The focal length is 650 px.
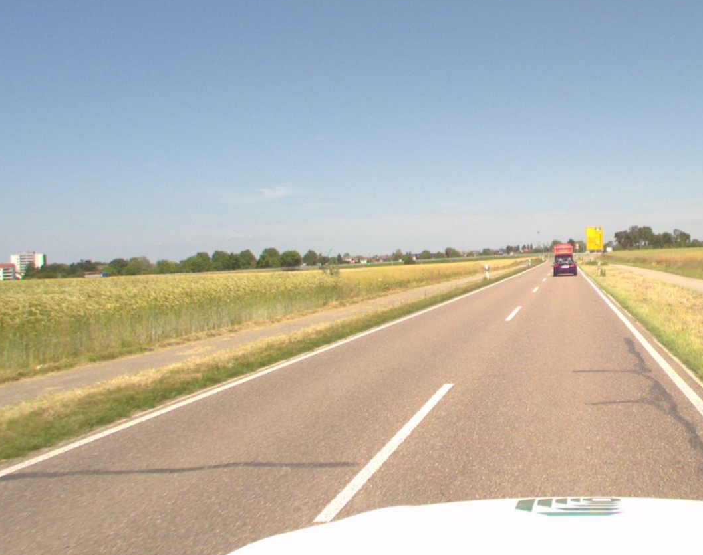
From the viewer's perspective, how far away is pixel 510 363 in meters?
8.94

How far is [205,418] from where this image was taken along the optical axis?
288 inches

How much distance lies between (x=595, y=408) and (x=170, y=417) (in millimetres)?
4333

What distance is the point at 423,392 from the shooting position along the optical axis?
7.49 m

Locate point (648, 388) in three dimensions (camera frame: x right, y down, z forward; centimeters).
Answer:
(328, 126, 671)

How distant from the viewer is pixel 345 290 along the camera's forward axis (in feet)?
114

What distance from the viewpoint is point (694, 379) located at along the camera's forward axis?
7.06 m

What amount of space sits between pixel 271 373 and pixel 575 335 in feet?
17.7

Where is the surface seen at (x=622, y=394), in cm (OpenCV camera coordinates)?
(287, 127, 654)

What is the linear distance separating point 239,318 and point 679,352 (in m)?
17.2

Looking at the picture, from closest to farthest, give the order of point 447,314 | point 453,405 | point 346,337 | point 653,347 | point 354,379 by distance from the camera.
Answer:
point 453,405 → point 354,379 → point 653,347 → point 346,337 → point 447,314

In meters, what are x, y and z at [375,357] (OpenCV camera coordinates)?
(0.44, 1.24, 10.61)

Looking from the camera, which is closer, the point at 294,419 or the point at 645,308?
the point at 294,419

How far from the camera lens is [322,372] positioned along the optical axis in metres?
9.59

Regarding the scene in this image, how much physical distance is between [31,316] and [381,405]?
11.9m

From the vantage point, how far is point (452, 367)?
29.2 ft

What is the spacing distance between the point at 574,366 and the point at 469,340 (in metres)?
3.49

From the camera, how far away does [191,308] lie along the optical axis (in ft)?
71.5

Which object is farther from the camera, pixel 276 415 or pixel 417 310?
pixel 417 310

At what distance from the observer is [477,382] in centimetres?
784

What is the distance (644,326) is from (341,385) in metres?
7.29

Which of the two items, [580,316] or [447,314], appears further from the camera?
[447,314]

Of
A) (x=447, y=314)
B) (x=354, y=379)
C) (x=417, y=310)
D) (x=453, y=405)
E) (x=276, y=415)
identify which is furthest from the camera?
(x=417, y=310)
